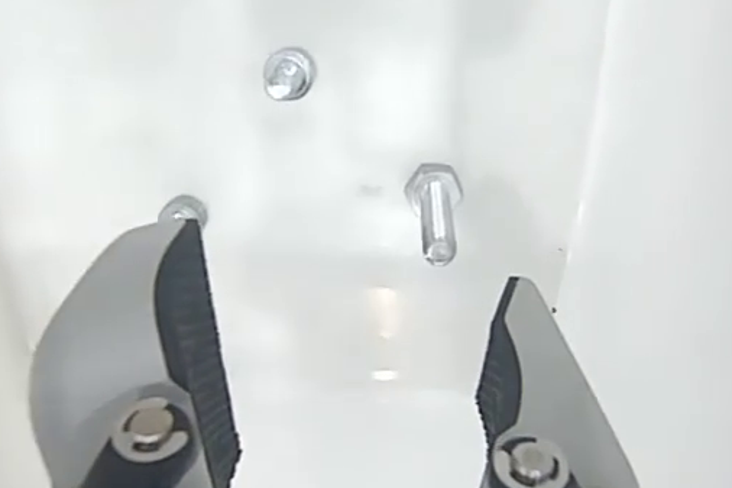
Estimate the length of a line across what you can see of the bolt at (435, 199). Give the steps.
Real span ≈ 2.7 cm
Endpoints: (425, 164), (454, 260)
Apparent span = sqrt((454 - 425)^2 + (260 - 164)^2) = 100 px
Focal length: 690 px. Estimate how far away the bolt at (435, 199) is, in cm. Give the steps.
Depth = focal length * real span / apparent span = 690 * 2.7 / 100 = 18.6 cm
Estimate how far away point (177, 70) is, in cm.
18.1
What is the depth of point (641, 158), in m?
0.182
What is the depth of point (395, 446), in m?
0.236
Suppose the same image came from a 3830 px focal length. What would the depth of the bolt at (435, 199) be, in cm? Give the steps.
Depth = focal length * real span / apparent span = 3830 * 2.7 / 100 = 103.4 cm
